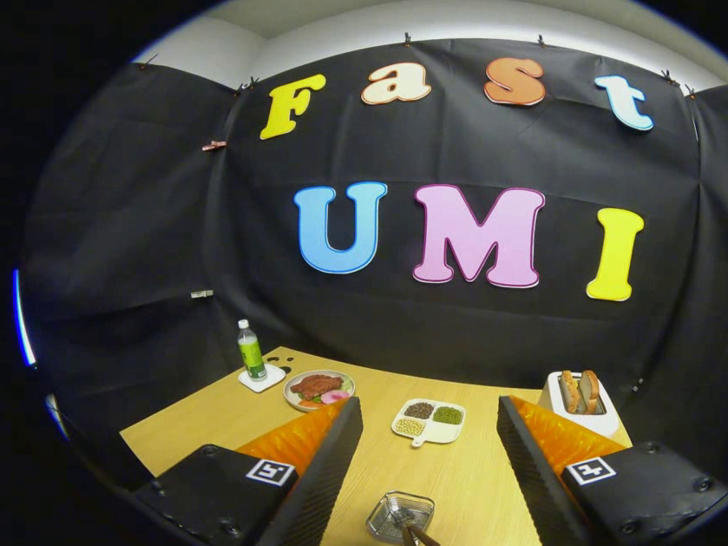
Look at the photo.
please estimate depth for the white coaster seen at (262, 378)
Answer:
0.782 meters.
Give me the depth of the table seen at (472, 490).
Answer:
0.307 meters.
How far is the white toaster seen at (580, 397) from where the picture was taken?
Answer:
0.306 meters.
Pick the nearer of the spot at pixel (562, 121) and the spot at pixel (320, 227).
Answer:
The spot at pixel (562, 121).
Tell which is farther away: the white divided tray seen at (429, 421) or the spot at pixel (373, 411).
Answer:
The spot at pixel (373, 411).
